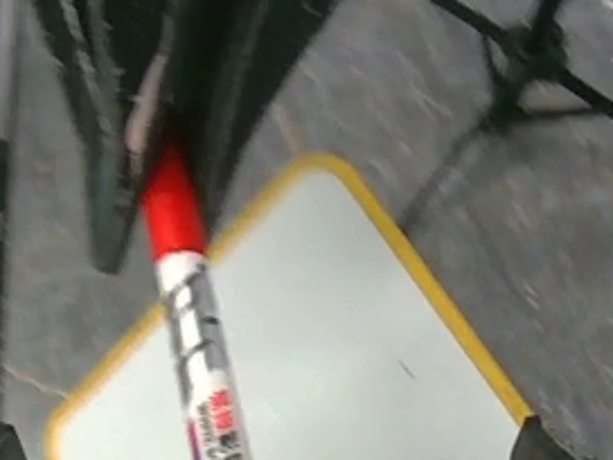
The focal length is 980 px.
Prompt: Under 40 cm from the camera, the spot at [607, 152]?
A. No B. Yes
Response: A

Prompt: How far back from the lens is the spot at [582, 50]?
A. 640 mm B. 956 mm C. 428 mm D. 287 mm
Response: A

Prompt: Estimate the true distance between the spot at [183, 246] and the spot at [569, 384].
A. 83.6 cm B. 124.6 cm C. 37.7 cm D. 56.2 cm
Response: C

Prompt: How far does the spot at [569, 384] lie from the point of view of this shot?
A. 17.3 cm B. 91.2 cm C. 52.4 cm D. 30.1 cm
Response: C

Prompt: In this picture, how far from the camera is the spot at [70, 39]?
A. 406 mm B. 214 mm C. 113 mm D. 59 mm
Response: B

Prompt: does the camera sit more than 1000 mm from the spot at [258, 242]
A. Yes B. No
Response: B

